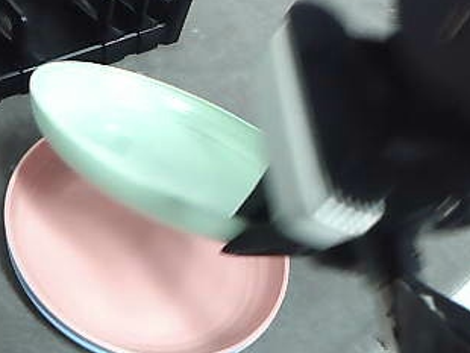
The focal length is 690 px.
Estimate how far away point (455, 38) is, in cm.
20.4
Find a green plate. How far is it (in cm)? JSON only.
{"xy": [179, 159], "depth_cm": 43.2}
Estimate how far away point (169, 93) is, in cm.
48.3
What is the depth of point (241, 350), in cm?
46.1
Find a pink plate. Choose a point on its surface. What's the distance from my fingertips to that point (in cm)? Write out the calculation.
Where the fingertips would meet: pixel (141, 302), depth: about 12.3 cm
Pink plate: pixel (149, 291), depth: about 46.8 cm
Forward = object depth - fingertip depth = 46.8 - 12.3 = 34.5 cm
Right of the fingertips: about 0.8 cm
Down from the fingertips: about 7.6 cm
Distance = sqrt(forward^2 + right^2 + down^2) = sqrt(34.5^2 + 0.8^2 + 7.6^2) = 35.3 cm
